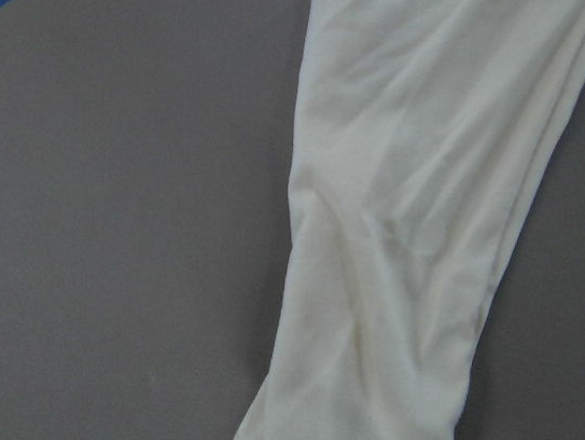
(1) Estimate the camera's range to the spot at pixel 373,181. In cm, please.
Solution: around 16.6 centimetres
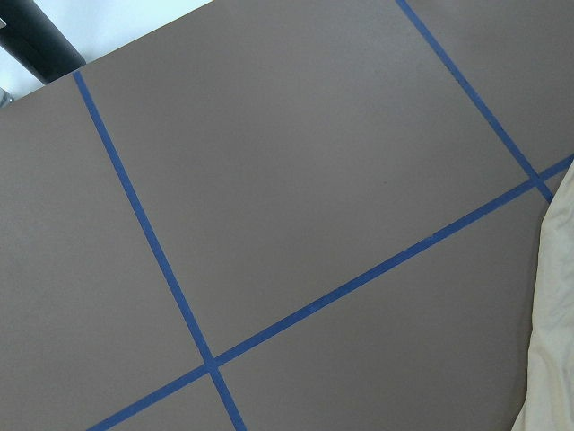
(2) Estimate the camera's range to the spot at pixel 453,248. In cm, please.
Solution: around 44.2 centimetres
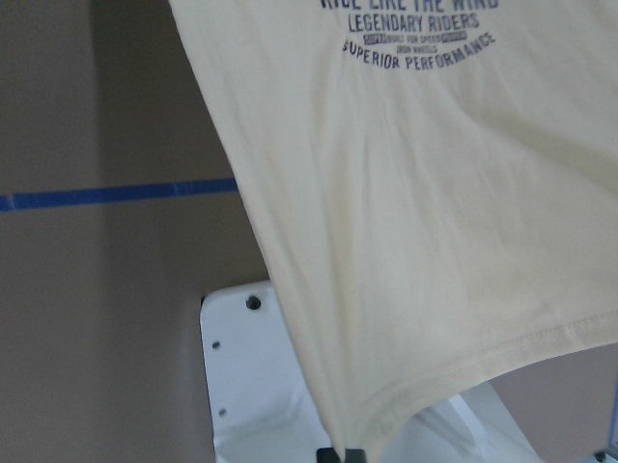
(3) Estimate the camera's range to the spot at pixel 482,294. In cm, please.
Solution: around 33.5 centimetres
